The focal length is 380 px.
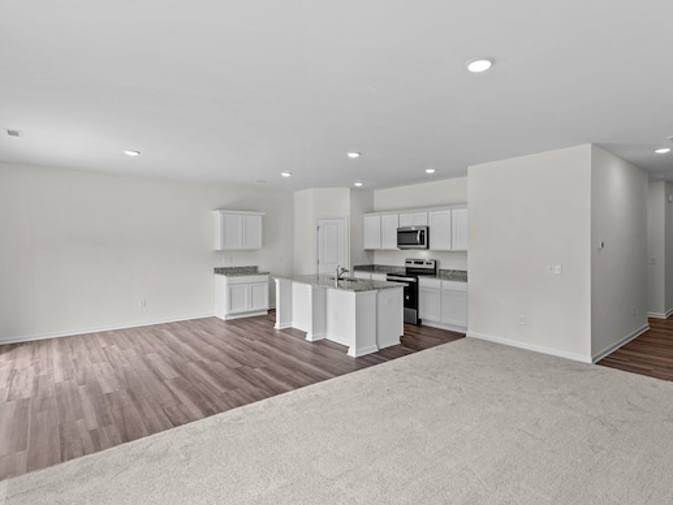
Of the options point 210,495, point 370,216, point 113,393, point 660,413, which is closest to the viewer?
point 210,495

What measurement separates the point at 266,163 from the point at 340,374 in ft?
10.0

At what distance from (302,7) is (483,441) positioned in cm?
292

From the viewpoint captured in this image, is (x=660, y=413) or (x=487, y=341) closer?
(x=660, y=413)

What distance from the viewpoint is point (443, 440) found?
2.65m

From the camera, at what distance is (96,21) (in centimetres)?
202

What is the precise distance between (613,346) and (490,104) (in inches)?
148

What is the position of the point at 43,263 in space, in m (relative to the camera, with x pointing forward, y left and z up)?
(5.84, 4.27, -0.16)

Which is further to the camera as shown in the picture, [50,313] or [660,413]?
[50,313]

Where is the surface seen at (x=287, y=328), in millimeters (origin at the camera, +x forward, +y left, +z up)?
(6303, 791, -1255)

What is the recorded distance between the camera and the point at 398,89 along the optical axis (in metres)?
2.78

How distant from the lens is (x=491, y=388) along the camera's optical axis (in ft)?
11.6

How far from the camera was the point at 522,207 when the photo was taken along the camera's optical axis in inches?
188

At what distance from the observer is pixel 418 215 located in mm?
6693

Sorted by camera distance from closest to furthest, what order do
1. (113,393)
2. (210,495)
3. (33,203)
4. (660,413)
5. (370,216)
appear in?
(210,495) < (660,413) < (113,393) < (33,203) < (370,216)

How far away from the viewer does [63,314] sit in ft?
19.7

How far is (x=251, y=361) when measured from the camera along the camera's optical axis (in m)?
4.65

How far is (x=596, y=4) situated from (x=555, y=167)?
3.07 m

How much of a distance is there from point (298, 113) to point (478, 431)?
2987 mm

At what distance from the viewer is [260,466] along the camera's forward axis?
245 centimetres

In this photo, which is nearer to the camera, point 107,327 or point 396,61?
point 396,61

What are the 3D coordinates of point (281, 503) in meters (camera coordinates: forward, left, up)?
(2.10, 0.29, -1.37)

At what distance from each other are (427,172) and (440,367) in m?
3.09
